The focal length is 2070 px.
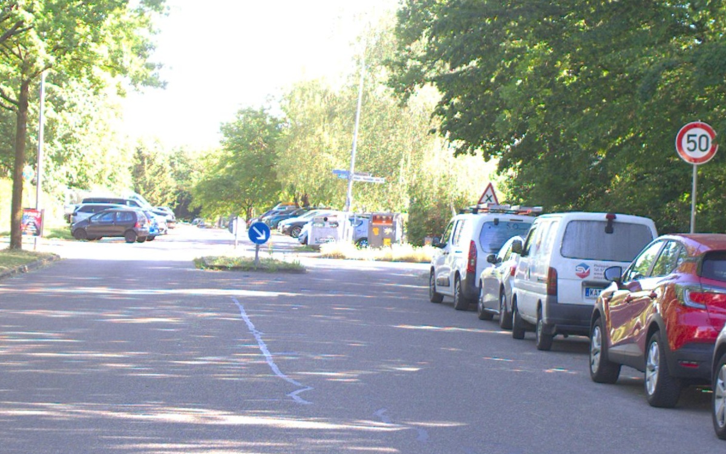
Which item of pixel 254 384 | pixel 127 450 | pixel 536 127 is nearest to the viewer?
pixel 127 450

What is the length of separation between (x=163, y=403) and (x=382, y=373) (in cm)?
400

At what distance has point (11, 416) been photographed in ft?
49.5

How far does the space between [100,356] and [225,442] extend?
25.8 feet

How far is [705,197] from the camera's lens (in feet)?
110

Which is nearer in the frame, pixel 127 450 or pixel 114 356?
pixel 127 450

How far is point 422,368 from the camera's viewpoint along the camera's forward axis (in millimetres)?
21208

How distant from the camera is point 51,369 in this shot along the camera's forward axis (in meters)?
19.6

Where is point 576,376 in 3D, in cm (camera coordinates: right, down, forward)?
(223, 155, 2170)

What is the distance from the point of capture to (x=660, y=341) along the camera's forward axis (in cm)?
1905

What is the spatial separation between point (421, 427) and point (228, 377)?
422 centimetres

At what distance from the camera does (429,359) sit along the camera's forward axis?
2245cm

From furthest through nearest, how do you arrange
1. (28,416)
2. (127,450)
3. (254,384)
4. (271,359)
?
(271,359), (254,384), (28,416), (127,450)

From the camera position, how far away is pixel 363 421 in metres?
15.4

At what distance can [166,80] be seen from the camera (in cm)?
6010

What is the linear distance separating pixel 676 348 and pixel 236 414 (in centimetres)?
470

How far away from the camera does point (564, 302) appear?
2604 centimetres

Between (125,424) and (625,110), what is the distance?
807 inches

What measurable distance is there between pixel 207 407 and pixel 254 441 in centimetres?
236

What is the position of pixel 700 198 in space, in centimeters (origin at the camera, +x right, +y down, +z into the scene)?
(551, -47, 3404)

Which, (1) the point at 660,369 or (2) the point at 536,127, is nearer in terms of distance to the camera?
(1) the point at 660,369

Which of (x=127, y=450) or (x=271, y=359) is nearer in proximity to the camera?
(x=127, y=450)

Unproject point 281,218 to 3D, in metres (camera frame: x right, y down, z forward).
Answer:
(-2.12, -0.23, 54.09)
